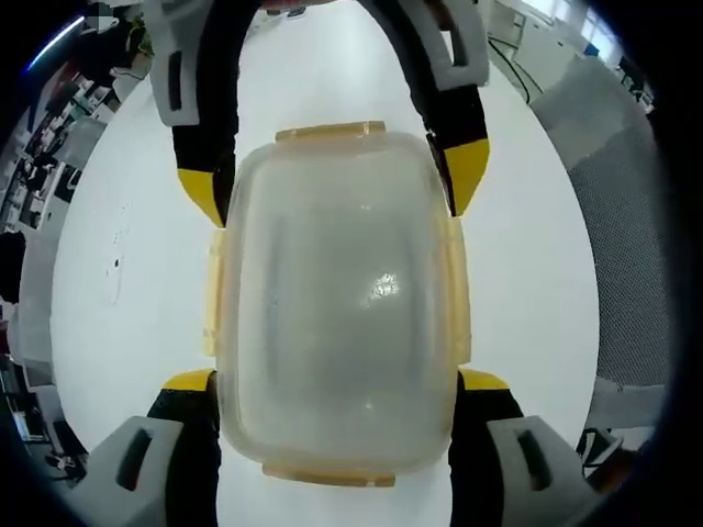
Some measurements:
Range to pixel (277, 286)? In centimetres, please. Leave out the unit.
12.2
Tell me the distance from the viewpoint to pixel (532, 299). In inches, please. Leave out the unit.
5.7
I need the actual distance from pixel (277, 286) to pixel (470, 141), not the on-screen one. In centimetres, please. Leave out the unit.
11.6
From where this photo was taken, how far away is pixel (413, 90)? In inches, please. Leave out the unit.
2.6
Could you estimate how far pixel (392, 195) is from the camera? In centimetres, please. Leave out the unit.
12.3
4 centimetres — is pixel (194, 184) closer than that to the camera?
no
